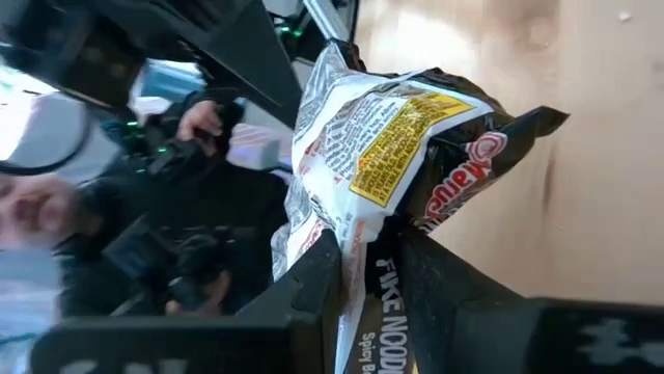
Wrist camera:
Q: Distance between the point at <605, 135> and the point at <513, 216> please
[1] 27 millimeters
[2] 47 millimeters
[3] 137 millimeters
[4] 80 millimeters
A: [2] 47 millimeters
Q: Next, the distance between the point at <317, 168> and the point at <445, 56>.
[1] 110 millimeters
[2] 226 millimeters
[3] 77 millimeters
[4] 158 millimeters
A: [4] 158 millimeters
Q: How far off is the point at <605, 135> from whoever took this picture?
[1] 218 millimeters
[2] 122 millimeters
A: [2] 122 millimeters
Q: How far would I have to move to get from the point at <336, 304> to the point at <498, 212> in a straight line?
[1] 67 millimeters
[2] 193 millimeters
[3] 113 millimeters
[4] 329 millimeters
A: [3] 113 millimeters
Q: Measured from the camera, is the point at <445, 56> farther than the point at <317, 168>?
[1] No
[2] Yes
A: [2] Yes
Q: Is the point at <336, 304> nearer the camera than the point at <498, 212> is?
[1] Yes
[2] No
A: [1] Yes
